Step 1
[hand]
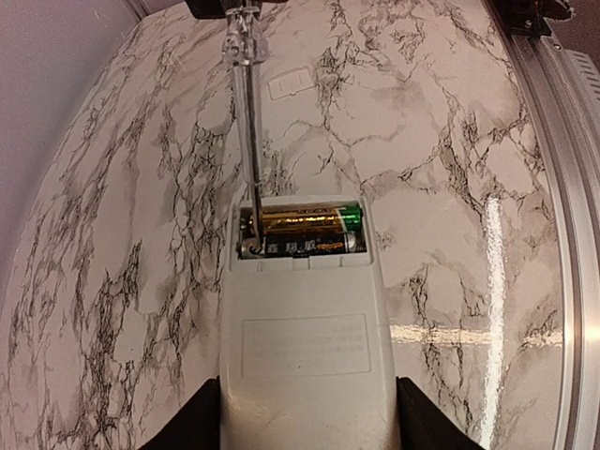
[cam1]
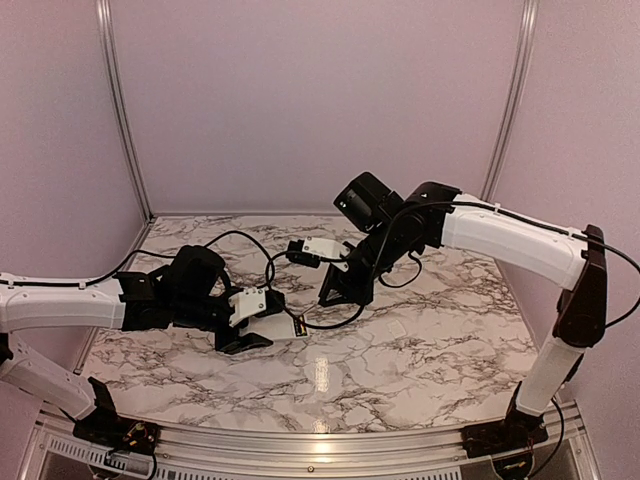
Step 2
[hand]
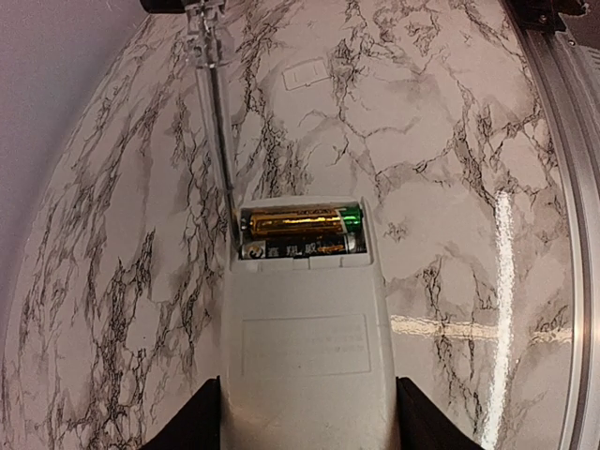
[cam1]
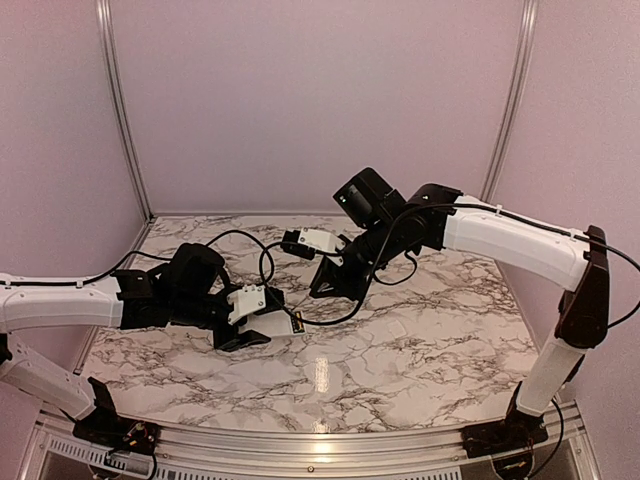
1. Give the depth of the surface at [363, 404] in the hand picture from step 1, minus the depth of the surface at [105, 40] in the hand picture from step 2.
-17.1 inches
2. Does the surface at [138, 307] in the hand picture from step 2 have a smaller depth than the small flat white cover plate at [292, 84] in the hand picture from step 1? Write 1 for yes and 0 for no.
1
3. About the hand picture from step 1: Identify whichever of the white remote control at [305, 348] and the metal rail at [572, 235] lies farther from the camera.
the metal rail
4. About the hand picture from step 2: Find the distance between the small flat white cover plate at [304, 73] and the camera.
12.8 inches
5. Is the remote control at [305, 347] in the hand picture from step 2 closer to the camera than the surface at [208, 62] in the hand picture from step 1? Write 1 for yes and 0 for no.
1
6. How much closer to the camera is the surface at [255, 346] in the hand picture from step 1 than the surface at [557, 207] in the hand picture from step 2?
4.4 inches
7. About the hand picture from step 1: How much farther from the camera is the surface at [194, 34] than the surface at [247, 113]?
14.2 inches
